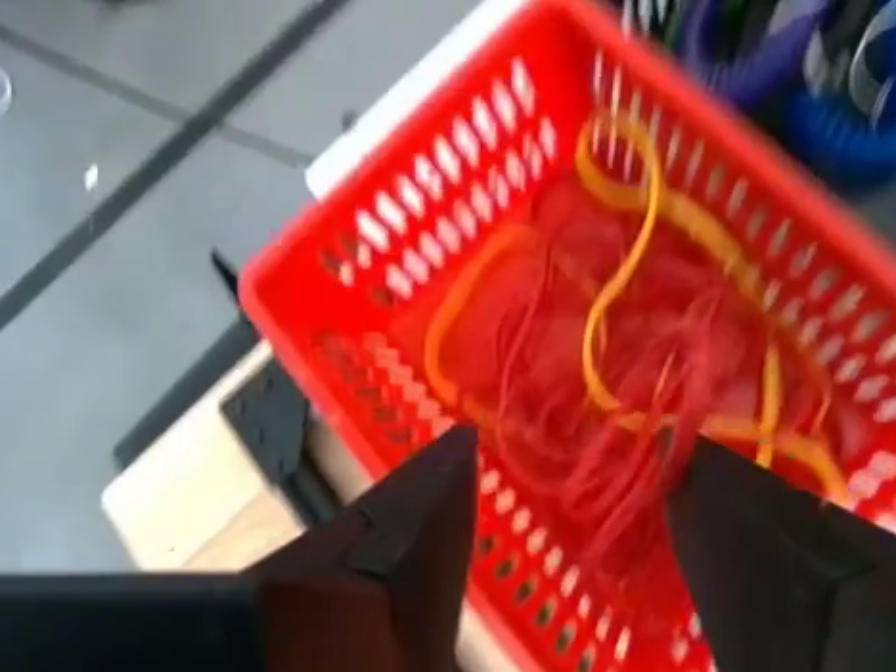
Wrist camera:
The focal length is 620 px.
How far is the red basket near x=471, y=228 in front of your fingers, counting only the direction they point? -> About 3.9 inches
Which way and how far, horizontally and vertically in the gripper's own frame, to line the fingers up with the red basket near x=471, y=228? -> 1.0 inches left; 1.0 inches up
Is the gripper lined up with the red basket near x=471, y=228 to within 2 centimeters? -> No
